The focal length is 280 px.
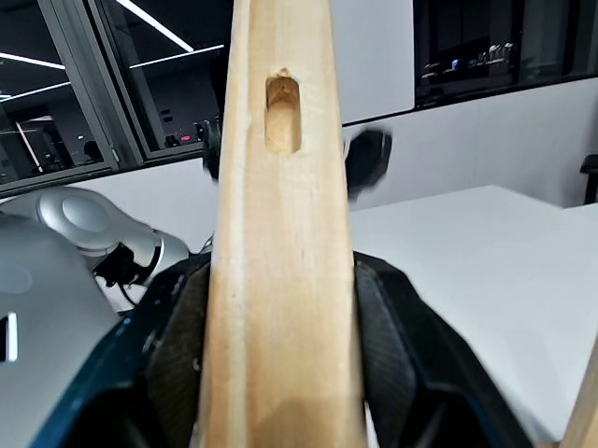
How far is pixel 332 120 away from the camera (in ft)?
0.295

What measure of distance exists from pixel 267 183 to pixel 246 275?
28 millimetres

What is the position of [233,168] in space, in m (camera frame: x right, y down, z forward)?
(-0.018, -0.022, 0.085)

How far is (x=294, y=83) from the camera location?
0.306ft

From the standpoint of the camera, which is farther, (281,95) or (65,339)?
(65,339)

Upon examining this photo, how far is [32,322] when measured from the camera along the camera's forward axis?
0.185 m

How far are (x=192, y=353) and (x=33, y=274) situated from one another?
8.16 inches

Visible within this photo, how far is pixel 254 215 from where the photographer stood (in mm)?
81

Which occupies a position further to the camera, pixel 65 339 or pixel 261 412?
pixel 65 339

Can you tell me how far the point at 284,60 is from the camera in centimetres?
9.5

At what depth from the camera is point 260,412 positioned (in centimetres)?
6.6

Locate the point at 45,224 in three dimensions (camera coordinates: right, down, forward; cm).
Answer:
(-21.5, -1.4, 24.6)

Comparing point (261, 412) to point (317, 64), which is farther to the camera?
point (317, 64)

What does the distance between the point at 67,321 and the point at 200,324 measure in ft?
0.641

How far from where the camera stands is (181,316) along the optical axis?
6.3 cm

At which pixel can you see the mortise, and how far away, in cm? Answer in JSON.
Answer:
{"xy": [283, 111], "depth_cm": 9.4}

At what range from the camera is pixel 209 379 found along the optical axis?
0.069 meters
